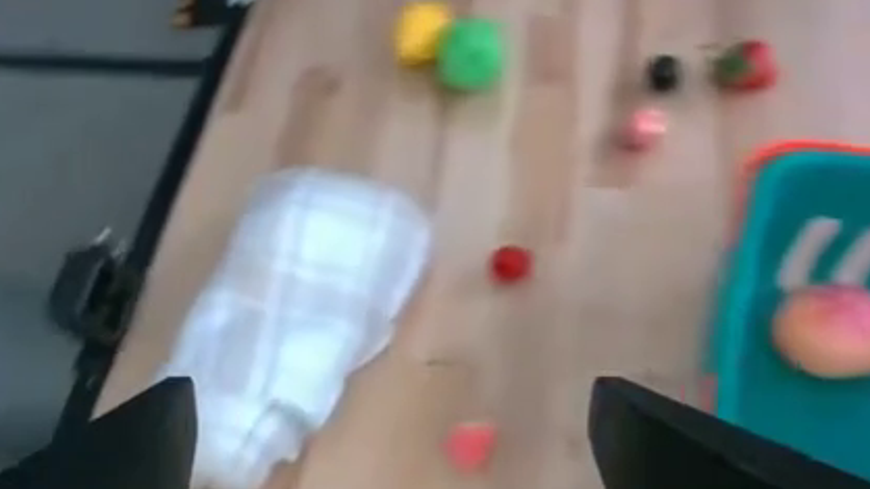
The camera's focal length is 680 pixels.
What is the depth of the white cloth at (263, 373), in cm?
38.4
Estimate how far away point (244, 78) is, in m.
0.515
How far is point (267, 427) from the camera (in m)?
0.350
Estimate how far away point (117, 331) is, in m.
0.416
